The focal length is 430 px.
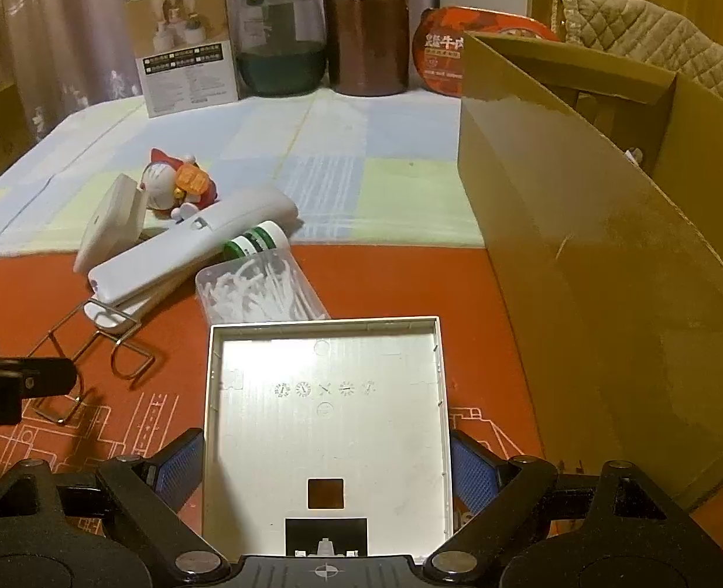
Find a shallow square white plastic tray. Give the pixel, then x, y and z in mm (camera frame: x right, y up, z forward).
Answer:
(326, 412), at (-11, -38, 138)

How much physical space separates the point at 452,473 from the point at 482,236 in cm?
21.5

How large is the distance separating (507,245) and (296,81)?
433mm

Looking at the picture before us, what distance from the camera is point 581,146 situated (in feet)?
0.444

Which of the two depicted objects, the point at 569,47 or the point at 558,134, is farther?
the point at 569,47

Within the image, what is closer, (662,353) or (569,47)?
(662,353)

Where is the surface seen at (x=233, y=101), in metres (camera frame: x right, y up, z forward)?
(-0.171, 0.270, 0.548)

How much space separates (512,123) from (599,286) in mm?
116

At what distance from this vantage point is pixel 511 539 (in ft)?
0.204

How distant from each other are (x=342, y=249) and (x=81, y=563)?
0.261m

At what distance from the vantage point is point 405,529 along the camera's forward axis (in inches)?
4.67

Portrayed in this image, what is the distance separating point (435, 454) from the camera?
0.129 meters

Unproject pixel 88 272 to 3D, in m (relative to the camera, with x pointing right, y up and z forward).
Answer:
(-0.186, 0.019, 0.260)

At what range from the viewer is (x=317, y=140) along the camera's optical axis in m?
0.433

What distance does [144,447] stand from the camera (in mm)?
182

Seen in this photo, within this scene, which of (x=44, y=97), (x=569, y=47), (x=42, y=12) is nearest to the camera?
(x=569, y=47)

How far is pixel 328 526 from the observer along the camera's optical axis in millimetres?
118

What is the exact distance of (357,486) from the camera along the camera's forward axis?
12.5 cm
